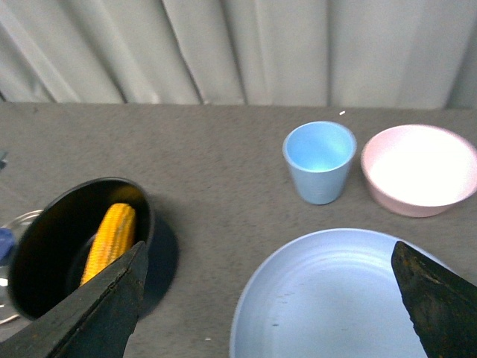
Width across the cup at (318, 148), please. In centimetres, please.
7.4
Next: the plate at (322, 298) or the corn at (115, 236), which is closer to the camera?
plate
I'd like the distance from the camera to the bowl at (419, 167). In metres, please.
0.374
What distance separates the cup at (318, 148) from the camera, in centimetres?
37.0
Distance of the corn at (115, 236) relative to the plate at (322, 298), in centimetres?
25.5
